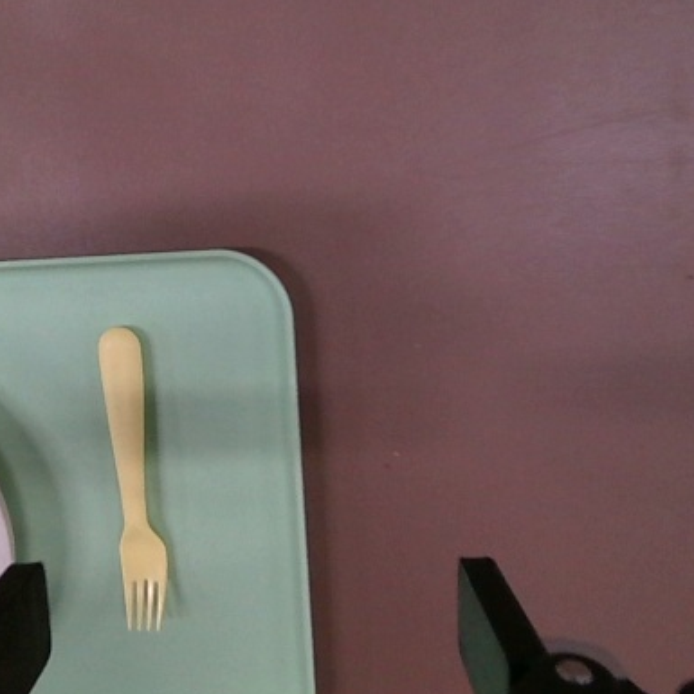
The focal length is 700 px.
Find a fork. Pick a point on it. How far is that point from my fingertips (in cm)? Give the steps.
Where the fingertips would meet: at (254, 570), depth ≈ 16.4 cm
Fork: at (121, 357), depth ≈ 35.1 cm
Ahead = object depth - fingertip depth = 35.1 - 16.4 = 18.7 cm
Right of the fingertips ≈ -7.9 cm
Down from the fingertips ≈ -3.9 cm
Total distance = sqrt(ahead^2 + right^2 + down^2) = sqrt(18.7^2 + (-7.9)^2 + (-3.9)^2) = 20.7 cm
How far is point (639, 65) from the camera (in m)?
0.299
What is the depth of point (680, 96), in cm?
29.9
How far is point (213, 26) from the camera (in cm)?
32.2
